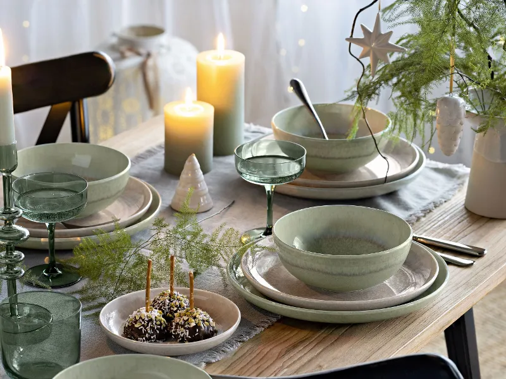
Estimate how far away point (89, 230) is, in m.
1.848
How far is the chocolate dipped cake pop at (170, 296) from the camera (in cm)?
163.4
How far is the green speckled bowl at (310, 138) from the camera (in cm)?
209.5
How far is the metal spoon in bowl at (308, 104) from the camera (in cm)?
216.1
